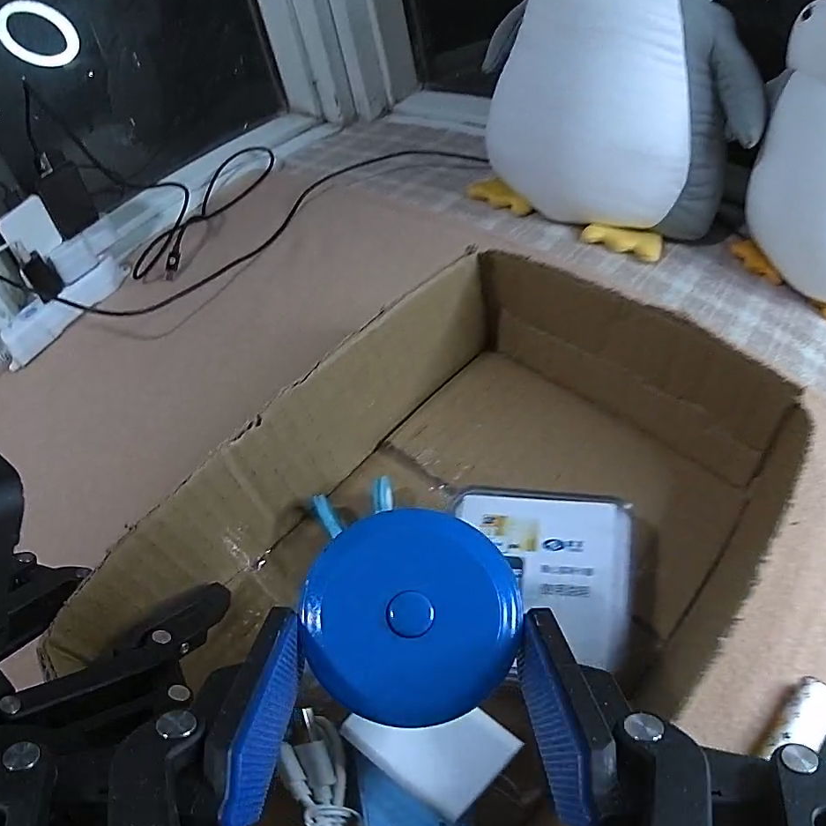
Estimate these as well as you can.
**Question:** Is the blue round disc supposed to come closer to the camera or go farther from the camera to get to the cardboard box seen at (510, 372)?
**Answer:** farther

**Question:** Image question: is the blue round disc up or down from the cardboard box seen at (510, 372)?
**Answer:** down

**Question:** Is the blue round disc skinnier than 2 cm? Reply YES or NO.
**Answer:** NO

